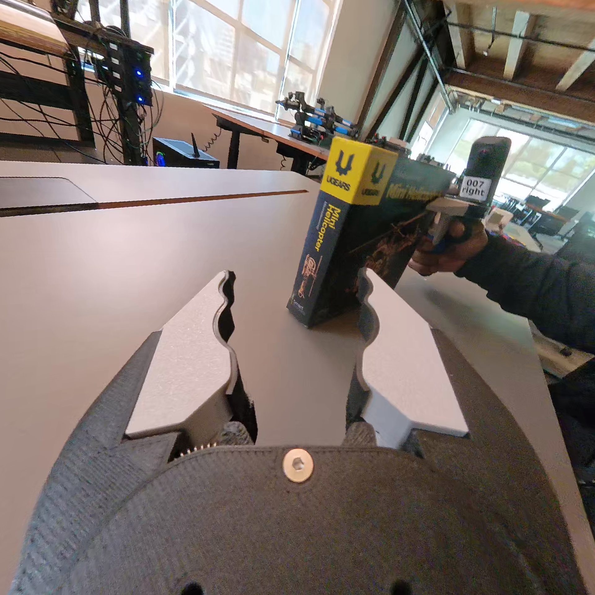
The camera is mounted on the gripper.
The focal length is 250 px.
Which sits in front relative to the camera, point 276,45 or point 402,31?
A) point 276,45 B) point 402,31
A
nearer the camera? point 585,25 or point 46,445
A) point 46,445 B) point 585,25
A
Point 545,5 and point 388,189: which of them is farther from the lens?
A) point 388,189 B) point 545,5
B
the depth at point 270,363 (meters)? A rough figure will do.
0.2 m
